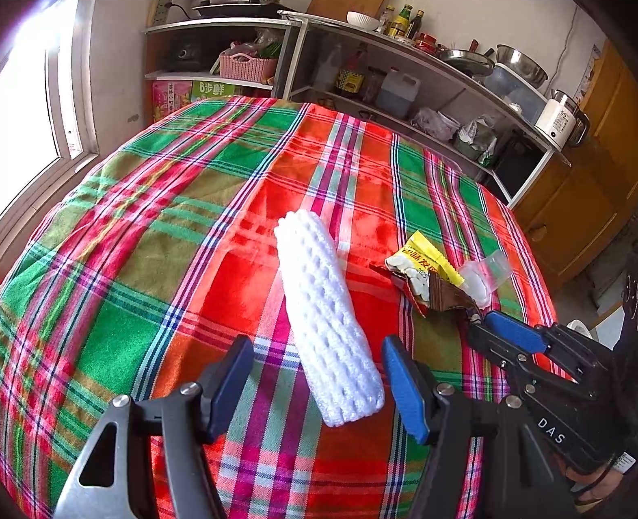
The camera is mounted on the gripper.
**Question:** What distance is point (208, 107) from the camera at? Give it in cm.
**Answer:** 28.4 cm

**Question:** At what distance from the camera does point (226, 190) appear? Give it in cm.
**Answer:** 18.3 cm

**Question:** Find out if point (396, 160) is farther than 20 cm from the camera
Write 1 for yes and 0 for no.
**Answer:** 1

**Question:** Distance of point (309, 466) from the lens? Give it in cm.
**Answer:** 8.7 cm

